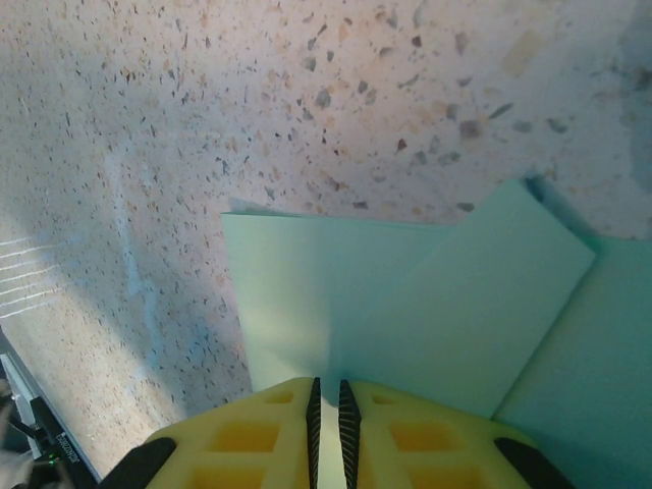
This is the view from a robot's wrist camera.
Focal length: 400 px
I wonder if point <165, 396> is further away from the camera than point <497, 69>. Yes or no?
yes
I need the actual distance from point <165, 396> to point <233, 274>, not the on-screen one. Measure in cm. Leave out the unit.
10.0
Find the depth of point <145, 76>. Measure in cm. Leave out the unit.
11.5
